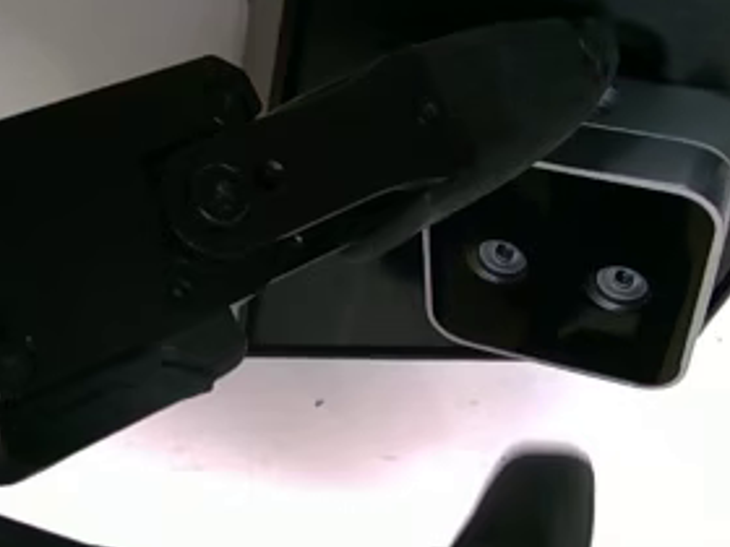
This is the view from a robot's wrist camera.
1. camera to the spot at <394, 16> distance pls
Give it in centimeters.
Depth: 13.1 centimeters.
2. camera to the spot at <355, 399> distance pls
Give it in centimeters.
Depth: 26.8 centimeters.
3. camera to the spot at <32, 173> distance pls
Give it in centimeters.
Depth: 8.3 centimeters.
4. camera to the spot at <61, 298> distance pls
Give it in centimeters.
Depth: 8.2 centimeters.
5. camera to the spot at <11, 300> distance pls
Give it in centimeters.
Depth: 8.0 centimeters.
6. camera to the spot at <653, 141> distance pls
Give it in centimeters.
Depth: 14.2 centimeters.
